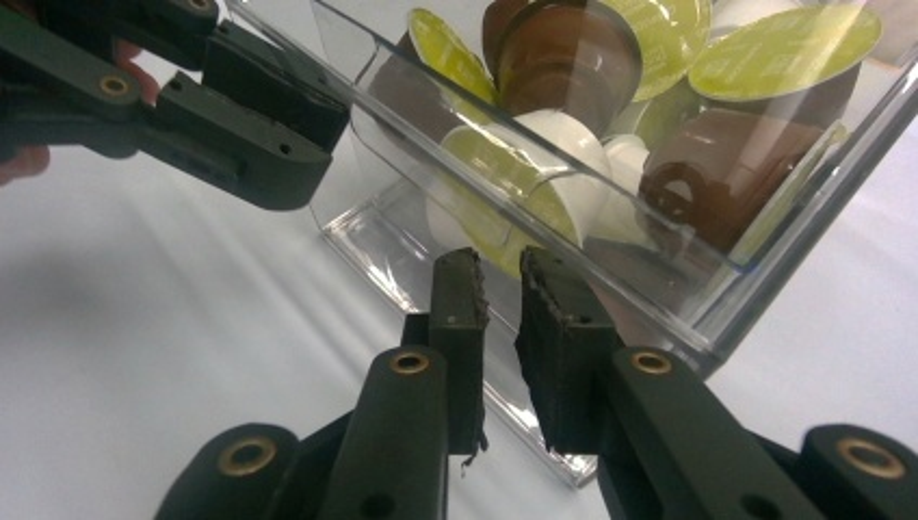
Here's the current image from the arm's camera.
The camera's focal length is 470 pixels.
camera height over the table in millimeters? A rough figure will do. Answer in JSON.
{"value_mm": 176}

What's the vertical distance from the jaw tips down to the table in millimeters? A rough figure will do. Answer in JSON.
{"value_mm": 79}

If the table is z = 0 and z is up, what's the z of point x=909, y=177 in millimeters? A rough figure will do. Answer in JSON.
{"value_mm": 0}

